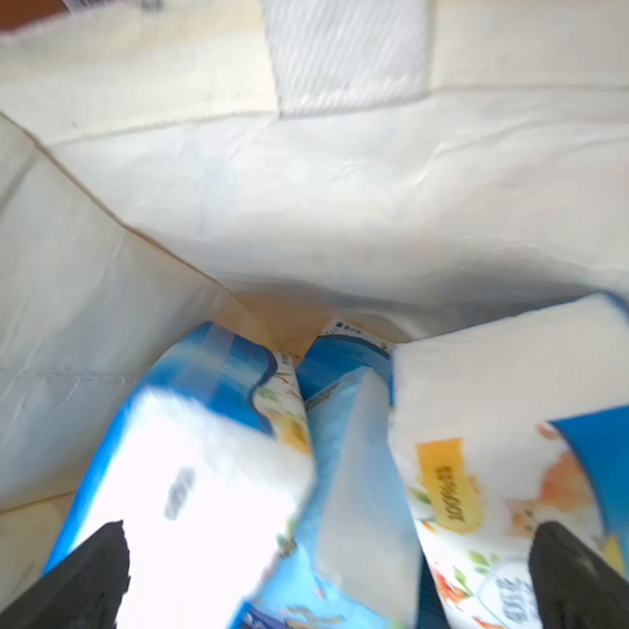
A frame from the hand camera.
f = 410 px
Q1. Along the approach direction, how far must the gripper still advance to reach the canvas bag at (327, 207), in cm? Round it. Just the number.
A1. 8

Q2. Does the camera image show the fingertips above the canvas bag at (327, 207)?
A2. no

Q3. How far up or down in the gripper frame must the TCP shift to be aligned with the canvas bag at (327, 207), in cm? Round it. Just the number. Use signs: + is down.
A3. -5

